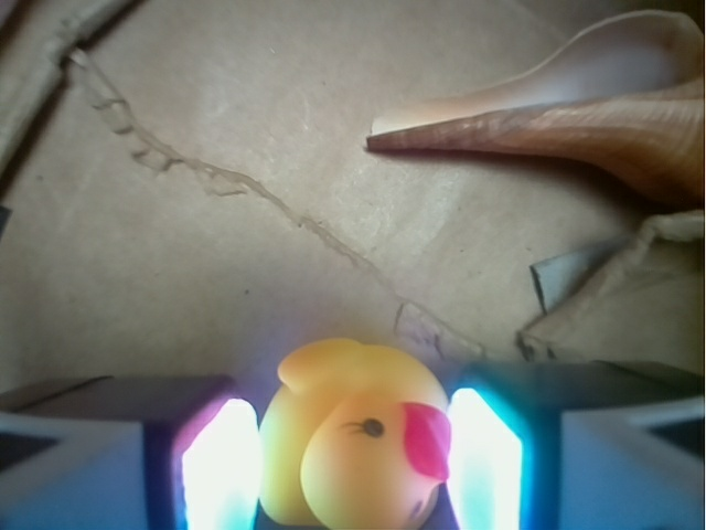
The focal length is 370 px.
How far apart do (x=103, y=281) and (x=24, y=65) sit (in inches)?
1.97

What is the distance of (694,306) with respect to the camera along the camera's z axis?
84mm

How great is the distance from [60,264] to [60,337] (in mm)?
15

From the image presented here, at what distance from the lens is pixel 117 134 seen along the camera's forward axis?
0.072 meters

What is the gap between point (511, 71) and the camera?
0.261ft

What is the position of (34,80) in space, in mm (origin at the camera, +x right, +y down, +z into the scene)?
(-64, -40, 69)

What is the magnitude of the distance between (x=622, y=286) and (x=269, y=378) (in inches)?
3.33

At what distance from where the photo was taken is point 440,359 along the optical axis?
80 millimetres

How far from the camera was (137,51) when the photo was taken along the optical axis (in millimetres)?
72

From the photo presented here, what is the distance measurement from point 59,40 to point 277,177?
5.6cm

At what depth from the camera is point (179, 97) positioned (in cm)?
7.3

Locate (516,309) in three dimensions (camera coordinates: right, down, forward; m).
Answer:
(0.041, 0.009, 0.081)

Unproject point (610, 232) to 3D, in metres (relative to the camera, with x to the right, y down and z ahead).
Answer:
(0.066, -0.009, 0.084)

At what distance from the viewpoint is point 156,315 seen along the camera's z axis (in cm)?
7.4

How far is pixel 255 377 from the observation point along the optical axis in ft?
0.249

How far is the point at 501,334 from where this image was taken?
0.081m

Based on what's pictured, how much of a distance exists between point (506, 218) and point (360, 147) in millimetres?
37

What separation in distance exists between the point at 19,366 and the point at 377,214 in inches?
3.23
